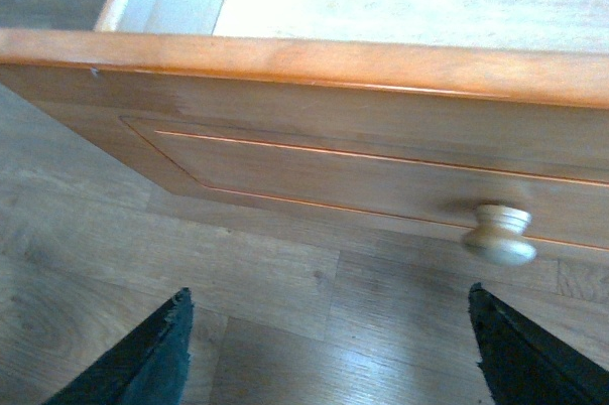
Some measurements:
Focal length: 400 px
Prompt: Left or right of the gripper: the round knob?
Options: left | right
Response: right

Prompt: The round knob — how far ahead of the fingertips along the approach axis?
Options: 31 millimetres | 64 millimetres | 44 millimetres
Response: 44 millimetres

